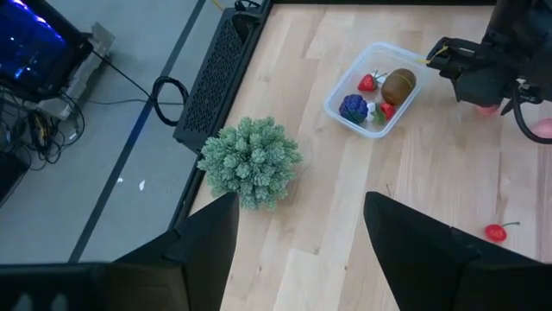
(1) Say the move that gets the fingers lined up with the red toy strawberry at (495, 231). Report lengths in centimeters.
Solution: right: 29.0 and down: 17.1
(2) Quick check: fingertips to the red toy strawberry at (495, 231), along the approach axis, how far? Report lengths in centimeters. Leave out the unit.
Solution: 22.9
